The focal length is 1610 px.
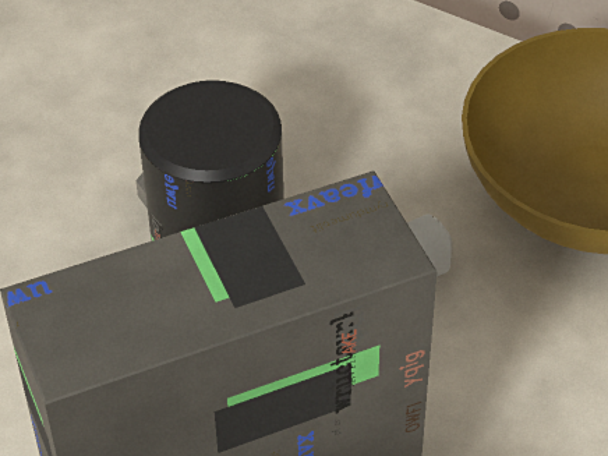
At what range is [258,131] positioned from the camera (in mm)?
828

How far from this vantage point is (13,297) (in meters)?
0.64

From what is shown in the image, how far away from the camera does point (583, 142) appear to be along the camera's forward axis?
0.97 m

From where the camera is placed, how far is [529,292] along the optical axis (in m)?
0.90

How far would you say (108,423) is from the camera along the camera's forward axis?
0.63 metres

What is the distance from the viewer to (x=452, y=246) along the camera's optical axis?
0.89 metres

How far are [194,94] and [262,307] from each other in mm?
239

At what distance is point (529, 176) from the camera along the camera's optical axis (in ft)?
3.11

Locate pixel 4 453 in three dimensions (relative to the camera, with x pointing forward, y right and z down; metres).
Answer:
(0.830, -0.154, 0.116)

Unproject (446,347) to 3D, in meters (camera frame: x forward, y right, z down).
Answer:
(0.872, 0.078, 0.065)

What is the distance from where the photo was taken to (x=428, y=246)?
2.882ft
